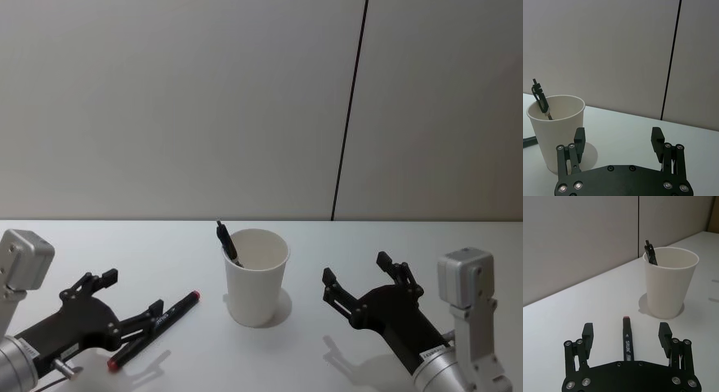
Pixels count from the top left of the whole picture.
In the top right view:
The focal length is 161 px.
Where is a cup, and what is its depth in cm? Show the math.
Pixel: (555, 130)
Edge pixels: (537, 141), (582, 124)
Span in pixels = sqrt((582 - 537)^2 + (141 - 124)^2) = 48 px
True span ≈ 7.2 cm
Distance = focal length * true span / span in pixels = 161 * 7.2 / 48 = 24.2 cm
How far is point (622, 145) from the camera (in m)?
0.34
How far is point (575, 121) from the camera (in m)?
0.23
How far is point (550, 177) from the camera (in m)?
0.27
